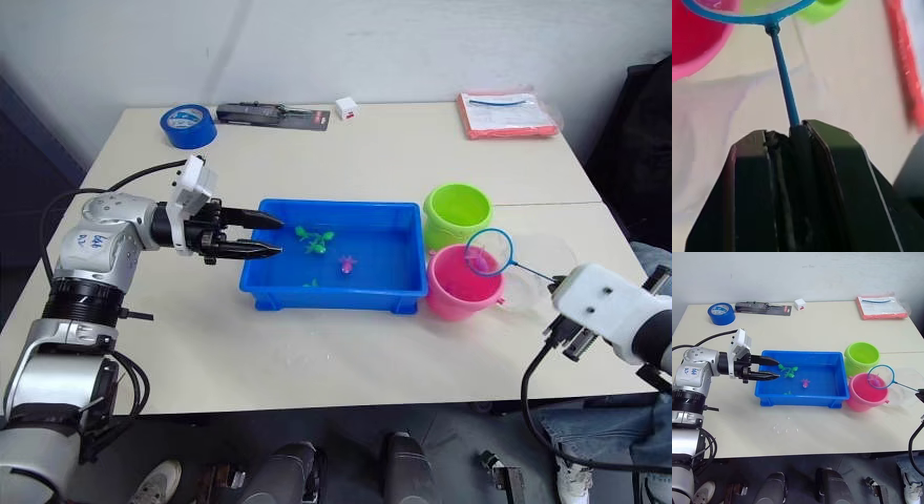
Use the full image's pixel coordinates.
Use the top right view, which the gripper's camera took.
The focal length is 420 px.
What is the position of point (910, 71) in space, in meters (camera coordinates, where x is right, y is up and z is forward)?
(0.170, 0.083, 0.655)

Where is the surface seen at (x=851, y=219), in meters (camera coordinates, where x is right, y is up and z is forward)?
(0.007, -0.013, 0.061)

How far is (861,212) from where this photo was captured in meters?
0.062

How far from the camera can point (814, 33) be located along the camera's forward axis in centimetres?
42.6

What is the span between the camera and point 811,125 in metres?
0.086

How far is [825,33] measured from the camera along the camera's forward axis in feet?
1.475

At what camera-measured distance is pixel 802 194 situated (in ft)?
0.231

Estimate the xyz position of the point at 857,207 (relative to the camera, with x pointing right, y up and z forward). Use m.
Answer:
(0.009, -0.012, 0.063)

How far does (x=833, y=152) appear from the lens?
7.2cm

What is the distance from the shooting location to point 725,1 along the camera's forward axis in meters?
0.188

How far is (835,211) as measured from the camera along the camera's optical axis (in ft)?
0.209

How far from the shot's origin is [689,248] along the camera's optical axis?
0.204ft
